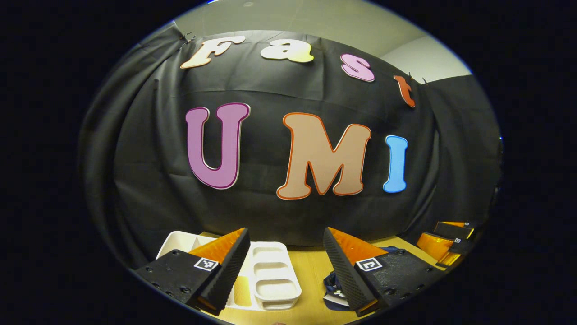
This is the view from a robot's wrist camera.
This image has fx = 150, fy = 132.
[INFO] viewer distance to the surface at column 286, row 202: 46.0 cm
[INFO] the surface at column 289, row 168 range from camera: 43.5 cm
[INFO] camera-to-surface at column 243, row 137 distance: 40.2 cm
[INFO] Euclidean distance the surface at column 215, row 124 to the surface at column 226, row 218: 35.8 cm
[INFO] depth reading for the surface at column 336, row 83: 40.2 cm
[INFO] the surface at column 226, row 218 depth estimate: 44.1 cm
